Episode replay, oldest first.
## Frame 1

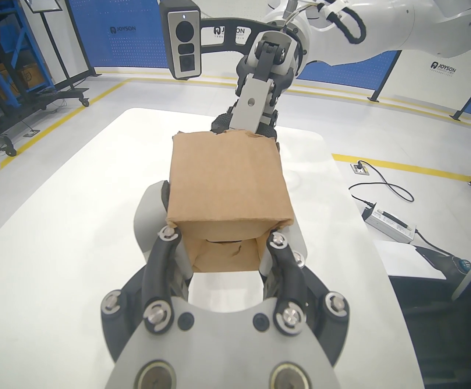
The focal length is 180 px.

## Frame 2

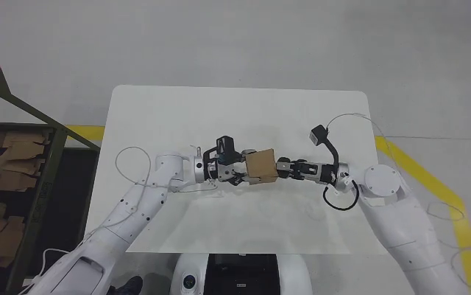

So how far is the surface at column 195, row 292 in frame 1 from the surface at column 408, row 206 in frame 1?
163.0 cm
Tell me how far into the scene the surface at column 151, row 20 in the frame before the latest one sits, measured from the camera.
217.7 cm
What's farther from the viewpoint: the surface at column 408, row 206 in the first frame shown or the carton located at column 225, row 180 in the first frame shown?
the surface at column 408, row 206 in the first frame shown
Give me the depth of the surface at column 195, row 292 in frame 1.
21.4 cm
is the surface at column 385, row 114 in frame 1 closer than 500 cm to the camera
yes
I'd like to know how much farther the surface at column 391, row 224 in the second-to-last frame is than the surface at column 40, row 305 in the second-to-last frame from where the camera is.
77.5 cm
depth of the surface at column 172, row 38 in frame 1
16.4 cm
